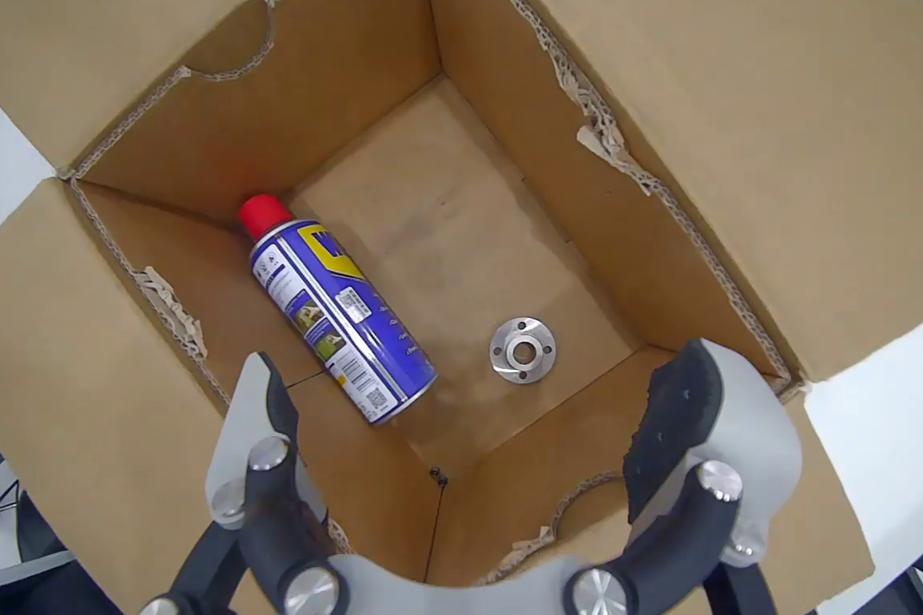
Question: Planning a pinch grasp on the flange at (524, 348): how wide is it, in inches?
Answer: 2.3

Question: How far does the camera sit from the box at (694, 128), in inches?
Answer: 6.2

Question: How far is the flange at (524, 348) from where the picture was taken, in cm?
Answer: 32.8

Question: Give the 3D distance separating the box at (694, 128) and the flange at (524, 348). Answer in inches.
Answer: 8.1

